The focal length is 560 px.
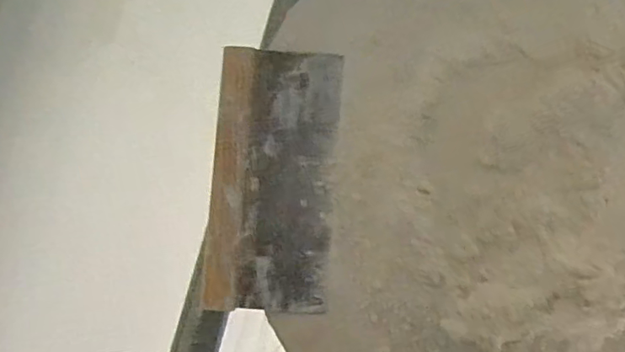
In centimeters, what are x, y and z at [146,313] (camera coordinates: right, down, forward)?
(-23.8, 19.7, 80.0)

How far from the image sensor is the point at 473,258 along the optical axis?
460mm

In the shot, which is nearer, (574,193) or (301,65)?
(574,193)

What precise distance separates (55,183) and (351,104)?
1.229 feet

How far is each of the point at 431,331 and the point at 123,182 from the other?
478 millimetres

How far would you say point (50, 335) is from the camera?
671 millimetres

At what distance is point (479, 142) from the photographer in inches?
18.47

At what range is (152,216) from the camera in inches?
32.30

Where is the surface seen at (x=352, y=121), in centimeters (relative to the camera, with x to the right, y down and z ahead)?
(3.6, -4.9, 49.8)

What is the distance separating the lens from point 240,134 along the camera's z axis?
20.15 inches

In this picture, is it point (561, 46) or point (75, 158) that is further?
point (75, 158)

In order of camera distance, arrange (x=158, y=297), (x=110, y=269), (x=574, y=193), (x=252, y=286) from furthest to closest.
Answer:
1. (x=158, y=297)
2. (x=110, y=269)
3. (x=252, y=286)
4. (x=574, y=193)

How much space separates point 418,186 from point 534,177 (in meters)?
0.094

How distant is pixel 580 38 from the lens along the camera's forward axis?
1.513 ft

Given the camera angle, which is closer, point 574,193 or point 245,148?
point 574,193

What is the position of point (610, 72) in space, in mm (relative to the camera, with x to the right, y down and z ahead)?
(235, -81, 441)

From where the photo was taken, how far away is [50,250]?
0.657 metres

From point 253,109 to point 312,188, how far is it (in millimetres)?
90

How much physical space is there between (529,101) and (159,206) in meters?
0.562

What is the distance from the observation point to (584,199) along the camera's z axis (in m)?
0.443

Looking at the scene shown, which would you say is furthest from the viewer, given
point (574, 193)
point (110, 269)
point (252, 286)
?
point (110, 269)

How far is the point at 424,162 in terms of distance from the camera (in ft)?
1.553

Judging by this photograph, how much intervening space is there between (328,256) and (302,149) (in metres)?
0.100
